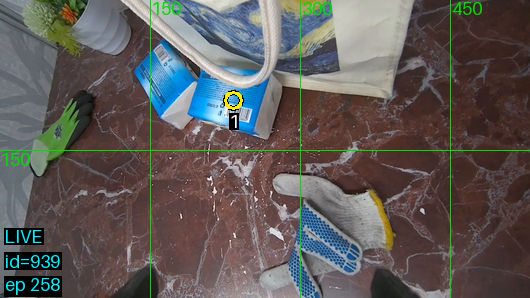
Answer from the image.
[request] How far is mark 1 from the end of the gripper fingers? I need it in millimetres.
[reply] 284 millimeters, roughly.
